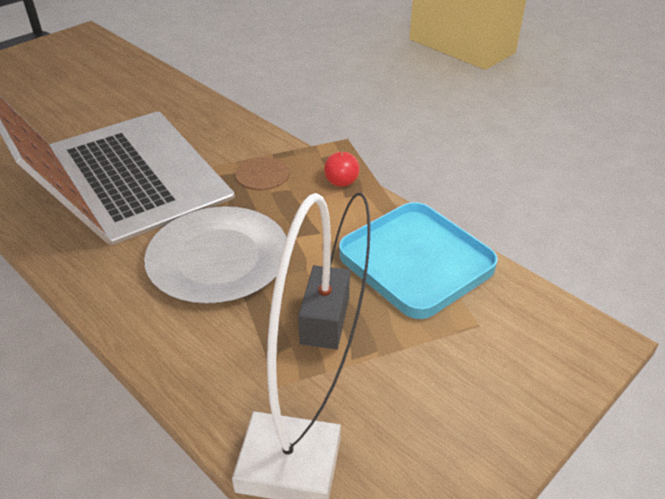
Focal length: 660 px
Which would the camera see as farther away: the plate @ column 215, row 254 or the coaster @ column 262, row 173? The coaster.
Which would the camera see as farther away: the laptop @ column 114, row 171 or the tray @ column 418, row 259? The laptop.
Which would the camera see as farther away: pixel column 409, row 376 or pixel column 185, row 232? Pixel column 185, row 232.
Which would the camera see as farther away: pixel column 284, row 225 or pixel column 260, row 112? Pixel column 260, row 112.
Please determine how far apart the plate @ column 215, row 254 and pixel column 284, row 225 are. 13.2 cm.
